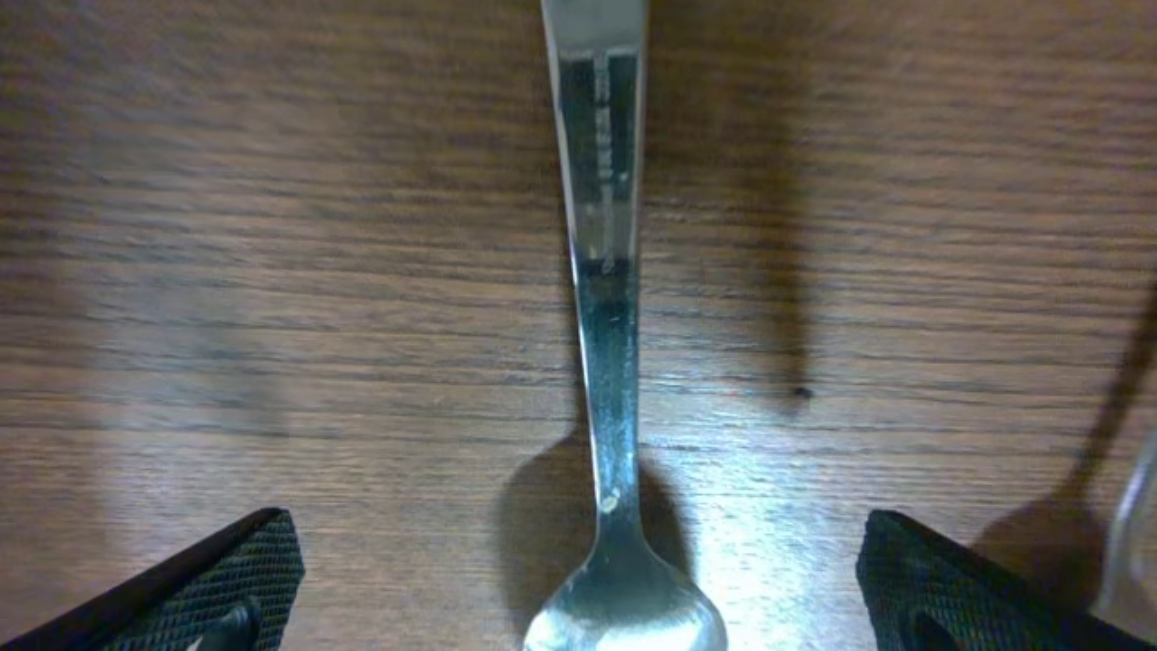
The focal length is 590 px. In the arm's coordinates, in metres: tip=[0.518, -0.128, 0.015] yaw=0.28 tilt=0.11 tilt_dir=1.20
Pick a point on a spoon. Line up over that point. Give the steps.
Spoon: pixel (628, 604)
Spot straight below the gripper: (566, 470)
Error right in the image ≈ 0.011 m
Error up in the image ≈ -0.019 m
Image right, in the arm's axes = (cos(yaw), sin(yaw)) = (cos(0.28), sin(0.28)) = (0.961, 0.276)
Image up, in the arm's axes = (-sin(yaw), cos(yaw)) = (-0.276, 0.961)
Move = error right × image right + error up × image up = 0.011 × (0.961, 0.276) + (-0.019) × (-0.276, 0.961) = (0.016, -0.015) m
Target = tip + move = (0.518, -0.128) + (0.016, -0.015) = (0.534, -0.143) m
Length of the move = √(0.016² + (-0.015)²) = 0.022 m
Lined up before moving (within 0.02 m)? 0.022 ≥ 0.02, so no
